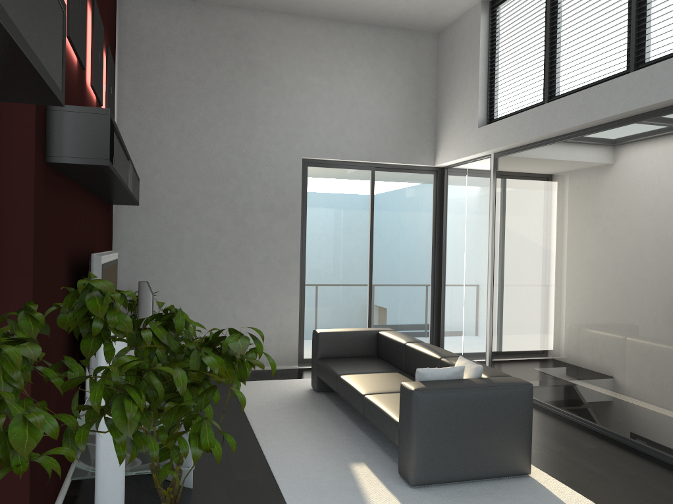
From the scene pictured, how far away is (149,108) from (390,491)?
521 cm

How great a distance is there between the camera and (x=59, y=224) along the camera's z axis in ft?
11.2

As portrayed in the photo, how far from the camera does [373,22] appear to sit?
759 centimetres

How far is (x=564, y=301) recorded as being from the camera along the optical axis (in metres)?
5.57

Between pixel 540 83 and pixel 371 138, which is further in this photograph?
pixel 371 138

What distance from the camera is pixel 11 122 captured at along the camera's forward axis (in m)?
2.72

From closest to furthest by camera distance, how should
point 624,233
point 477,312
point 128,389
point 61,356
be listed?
point 128,389
point 61,356
point 624,233
point 477,312

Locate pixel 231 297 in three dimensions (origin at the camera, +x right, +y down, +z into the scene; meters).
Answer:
(-1.30, 0.57, 7.23)

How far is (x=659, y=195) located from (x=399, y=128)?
3.89 metres

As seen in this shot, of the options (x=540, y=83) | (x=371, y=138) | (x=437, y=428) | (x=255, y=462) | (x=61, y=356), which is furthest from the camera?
(x=371, y=138)

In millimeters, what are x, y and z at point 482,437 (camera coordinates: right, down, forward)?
(976, 1245, 3907)

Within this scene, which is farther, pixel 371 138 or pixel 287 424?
pixel 371 138

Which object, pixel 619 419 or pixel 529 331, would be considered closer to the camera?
pixel 619 419

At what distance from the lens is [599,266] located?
5.12 metres

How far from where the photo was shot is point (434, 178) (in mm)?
8105

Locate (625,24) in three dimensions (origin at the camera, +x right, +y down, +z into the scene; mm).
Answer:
(2423, -1909, 4899)

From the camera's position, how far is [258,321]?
24.0 ft

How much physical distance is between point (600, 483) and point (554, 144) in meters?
3.20

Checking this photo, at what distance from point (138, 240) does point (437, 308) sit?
4.05 meters

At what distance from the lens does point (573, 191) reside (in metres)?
5.46

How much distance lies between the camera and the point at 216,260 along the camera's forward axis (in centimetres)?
717

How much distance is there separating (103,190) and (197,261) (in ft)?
8.44

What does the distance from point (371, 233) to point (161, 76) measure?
3.27 m
